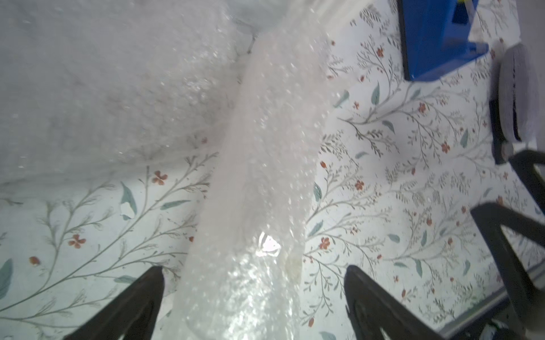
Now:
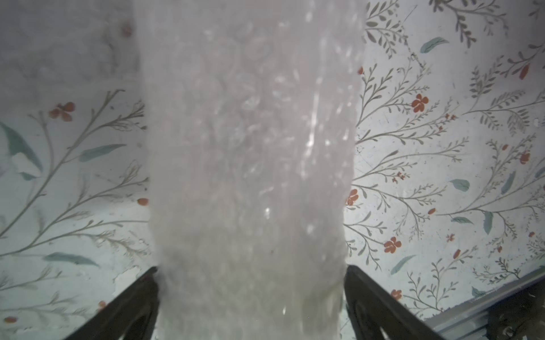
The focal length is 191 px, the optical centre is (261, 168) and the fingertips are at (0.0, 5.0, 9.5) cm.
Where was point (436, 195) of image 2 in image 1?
[380, 244]
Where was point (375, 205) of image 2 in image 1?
[341, 250]
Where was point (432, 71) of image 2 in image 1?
[363, 168]
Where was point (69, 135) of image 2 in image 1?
[159, 193]
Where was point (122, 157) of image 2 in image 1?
[186, 208]
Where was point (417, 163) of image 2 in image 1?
[364, 222]
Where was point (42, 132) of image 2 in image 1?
[144, 191]
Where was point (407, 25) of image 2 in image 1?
[346, 145]
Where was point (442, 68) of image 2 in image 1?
[368, 167]
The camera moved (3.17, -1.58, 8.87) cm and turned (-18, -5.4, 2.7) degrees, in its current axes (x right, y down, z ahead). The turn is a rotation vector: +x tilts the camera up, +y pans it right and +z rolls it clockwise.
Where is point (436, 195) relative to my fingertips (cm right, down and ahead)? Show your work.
Same point in image 1: (380, 244)
Lens distortion: small
Corrected for the turn = (380, 244) rotated by (18, 5.4, -2.7) degrees = (399, 177)
Disparity in x = 399 - 436 = -37 px
Pixels from centre = 399 - 261 = 138 px
Depth = (focal length × move right - pixels from centre × move ahead) / disparity = (191 × 3.17 - 138 × 8.87) / (-37) = (605.47 - 1224.06) / (-37) = -618.59 / (-37) = 16.7 cm
Right of the camera ≈ 15.5 cm
Down from the camera ≈ 2.2 cm
From the fingertips = (right, down, depth) - fingertips = (15.5, 2.2, 16.7) - (0.0, 5.0, 9.5) = (15.5, -2.8, 7.2) cm
Between the fingers? no
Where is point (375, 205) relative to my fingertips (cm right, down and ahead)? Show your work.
Same point in image 1: (341, 250)
Lens distortion: small, but non-square pixels can throw off triangulation
Depth by eye ≈ 16.6 cm
Right of the camera = (x - centre x) × depth / focal length = (375 - 261) × 16.6 / 191 = 9.9 cm
Down from the camera = (y - centre y) × depth / focal length = (205 - 168) × 16.6 / 191 = 3.2 cm
From the fingertips = (right, down, depth) - fingertips = (9.9, 3.2, 16.6) - (0.0, 5.0, 9.5) = (9.9, -1.8, 7.1) cm
Between the fingers? no
